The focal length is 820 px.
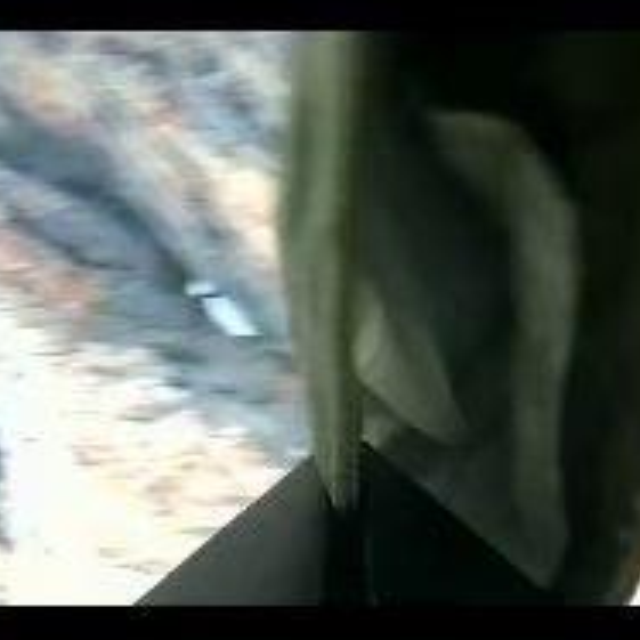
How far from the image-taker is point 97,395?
0.303 meters

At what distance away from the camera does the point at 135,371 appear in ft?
1.013

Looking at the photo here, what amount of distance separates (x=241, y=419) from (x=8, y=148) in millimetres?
150

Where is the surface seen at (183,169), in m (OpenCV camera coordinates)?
(-0.056, -0.062, 0.339)

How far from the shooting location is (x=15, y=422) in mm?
297

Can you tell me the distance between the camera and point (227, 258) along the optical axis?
32.6 centimetres

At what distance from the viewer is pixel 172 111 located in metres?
0.347

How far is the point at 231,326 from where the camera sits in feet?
1.033

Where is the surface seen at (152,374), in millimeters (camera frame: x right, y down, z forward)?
(-63, 21, 309)

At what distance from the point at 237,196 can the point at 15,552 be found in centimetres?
15.8

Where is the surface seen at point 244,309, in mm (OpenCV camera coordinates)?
(-29, -4, 317)

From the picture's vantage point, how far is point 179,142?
0.343 meters

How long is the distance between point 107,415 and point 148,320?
41 mm

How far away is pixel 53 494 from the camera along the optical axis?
28.6 centimetres

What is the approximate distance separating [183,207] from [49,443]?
0.350ft

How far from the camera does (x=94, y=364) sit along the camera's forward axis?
1.012 ft

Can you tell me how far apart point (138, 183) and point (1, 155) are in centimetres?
5.8

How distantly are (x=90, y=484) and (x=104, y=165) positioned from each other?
0.428 feet
